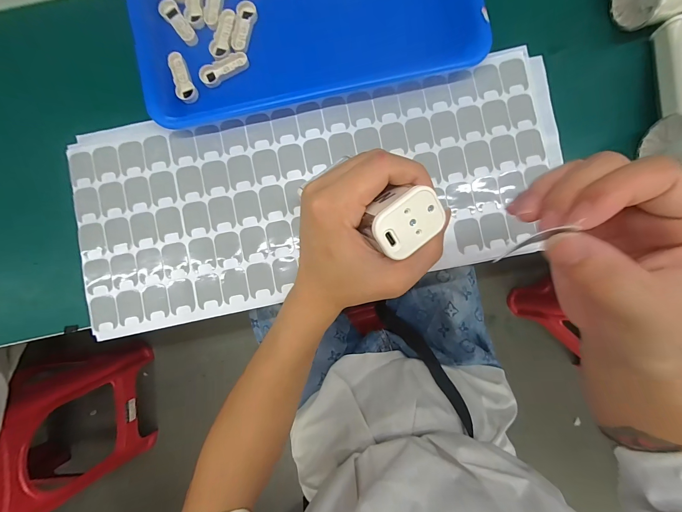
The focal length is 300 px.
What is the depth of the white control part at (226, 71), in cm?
30.7
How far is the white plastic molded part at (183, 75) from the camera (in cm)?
30.7
